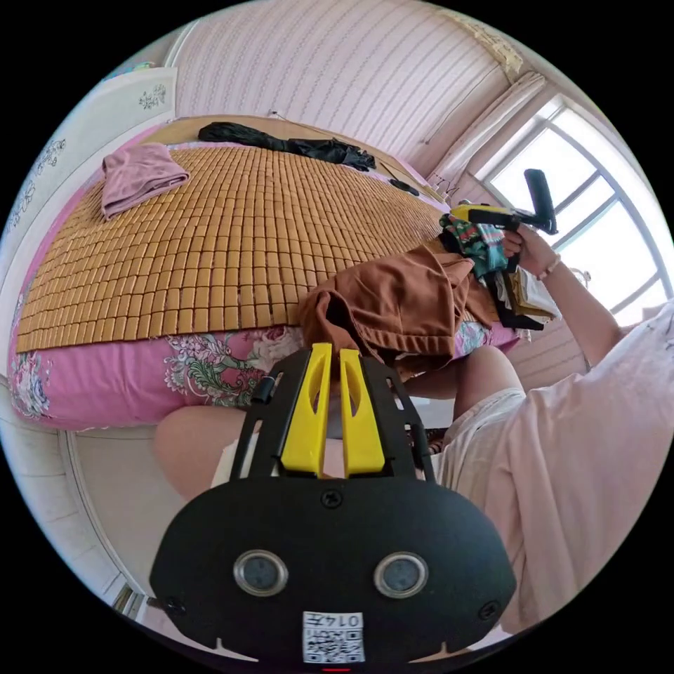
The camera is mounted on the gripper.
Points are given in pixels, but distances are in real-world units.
Please give distance of the spot at pixel [197, 373] from the spot at pixel [184, 262]. 19.8 centimeters
Please give distance of the spot at pixel [484, 343] from the spot at pixel [299, 173]. 91.4 centimeters
Please give distance of the spot at pixel [246, 387] from the spot at pixel [467, 185]. 262.6 centimeters
Between the spot at pixel [246, 387] and the spot at pixel [467, 185], what's closest to the camera? The spot at pixel [246, 387]
Is the spot at pixel [484, 343] set back farther from the camera than the spot at pixel [190, 331]? Yes
Estimate the distance from the camera to the spot at pixel [184, 262]. 26.3 centimeters
For the spot at pixel [197, 373] and the spot at pixel [299, 173], whose distance to the camera is larger? The spot at pixel [299, 173]
